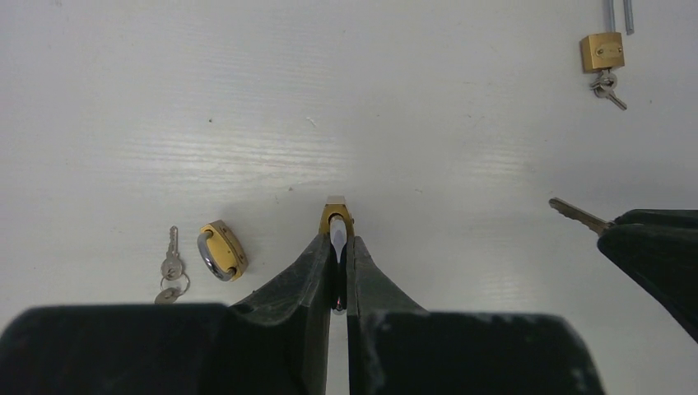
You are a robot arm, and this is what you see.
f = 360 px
Input: depth of the brass padlock at (337, 220)
Use inches. No need to be exact. Answer in JSON.
Output: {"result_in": 6}
Input: depth of point (419, 128)
Use inches. No need to be exact. Answer in JSON.
Output: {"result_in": 10}
Input: depth of point (649, 49)
Use inches. No need to be exact. Answer in JSON.
Output: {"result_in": 11}
Input: depth of point (243, 282)
Use inches. No need to be exact. Answer in JSON.
Output: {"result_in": 9}
Input: depth of point (211, 48)
Use inches. No need to be exact. Answer in JSON.
Output: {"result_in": 9}
Input: depth of point (632, 248)
Use inches. No need to be exact. Answer in JSON.
Output: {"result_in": 5}
